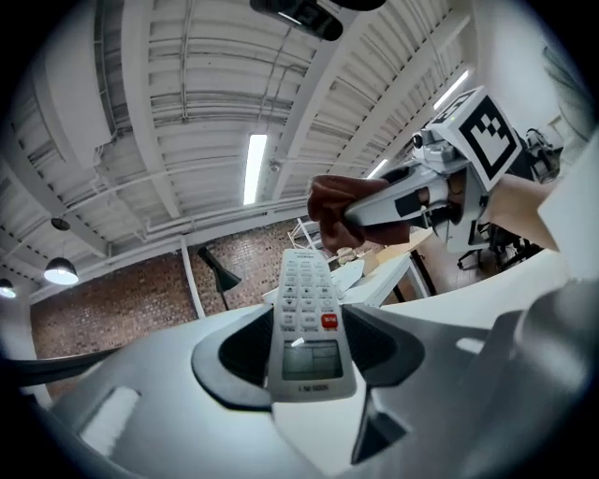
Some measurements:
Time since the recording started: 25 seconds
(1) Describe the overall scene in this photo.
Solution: A wide fisheye view shows a light-coloured remote control held between dark gripper pads, with a hand-worn or hand-held device bearing a black-and-white marker off to the right. Behind them is an indoor room with a white beamed ceiling, bright strip lights, a brick wall and some tables.
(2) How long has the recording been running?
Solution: 25 seconds
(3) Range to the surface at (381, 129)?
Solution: Roughly 8.5 feet.
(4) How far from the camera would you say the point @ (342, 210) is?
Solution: The camera is 0.5 feet from the point @ (342, 210).
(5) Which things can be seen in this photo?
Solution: There is a remote control, gripper pads, a device with a square marker, an arm, a dark lamp, tables, a brick wall, hanging lights and ceiling strip lights.
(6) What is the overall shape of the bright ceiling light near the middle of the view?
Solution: A long, thin rectangle
